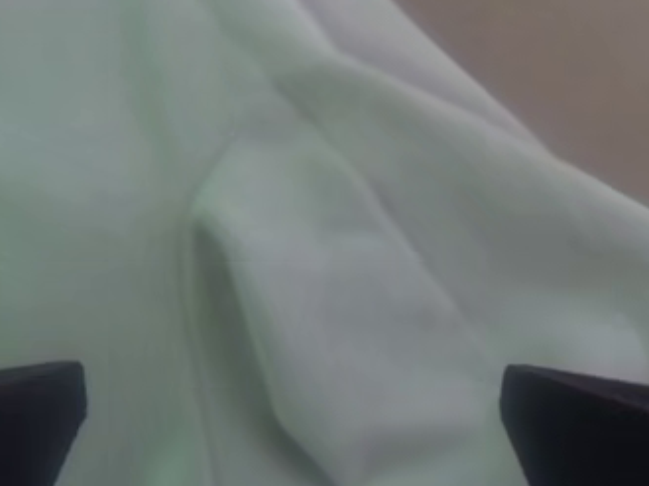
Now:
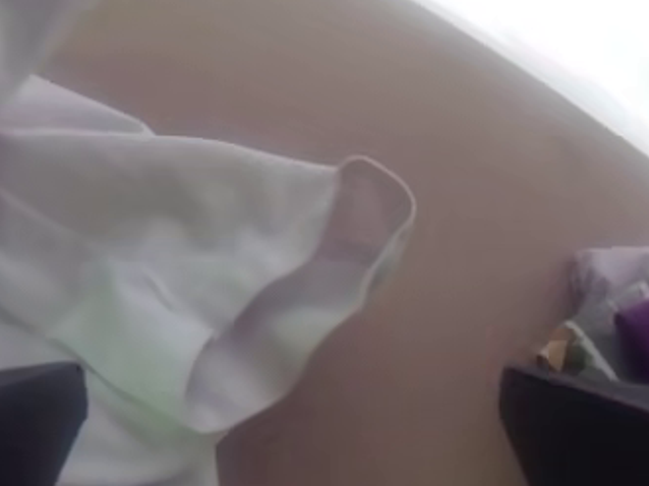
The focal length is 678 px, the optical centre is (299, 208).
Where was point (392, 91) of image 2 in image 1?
out of view
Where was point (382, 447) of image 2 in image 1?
out of view
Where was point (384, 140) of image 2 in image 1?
out of view
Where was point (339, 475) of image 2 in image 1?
out of view
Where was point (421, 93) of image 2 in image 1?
out of view
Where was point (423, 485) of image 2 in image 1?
out of view
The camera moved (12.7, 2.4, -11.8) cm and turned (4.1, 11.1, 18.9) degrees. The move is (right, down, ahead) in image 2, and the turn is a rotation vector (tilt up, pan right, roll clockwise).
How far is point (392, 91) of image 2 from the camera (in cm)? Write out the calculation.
Match in image 1: out of view, so can't triangulate
Depth ≈ 42.1 cm
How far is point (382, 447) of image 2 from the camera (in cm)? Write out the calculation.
Match in image 1: out of view, so can't triangulate
Depth ≈ 32.4 cm
